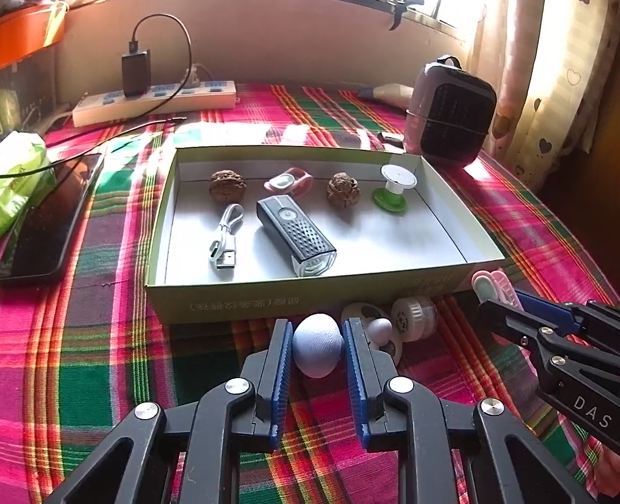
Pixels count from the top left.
- what is distance of the white egg-shaped ball near <317, 344> to the camera
- 10.8 cm
- Pixel <296, 17> is how far from the camera?
- 44.2 cm
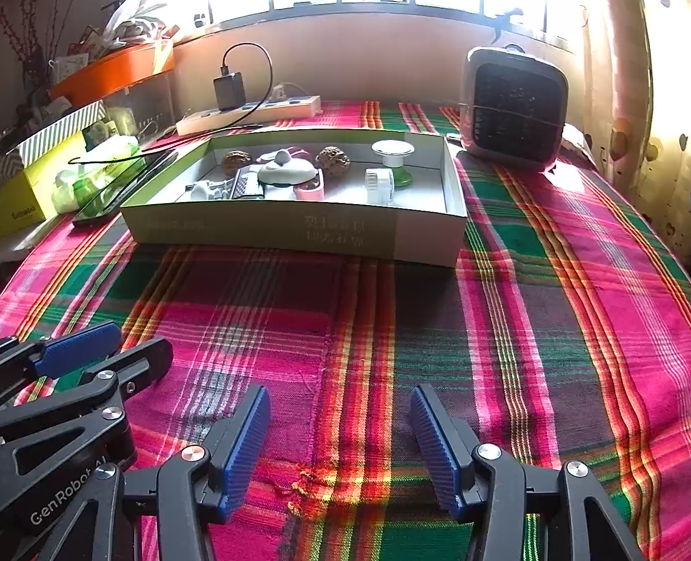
- what is distance of the white-topped green stand near <393, 154> to the camera
- 22.8 cm
- The shallow green-and-white cardboard box near <288, 228> is how far from the camera?
- 18.0 cm
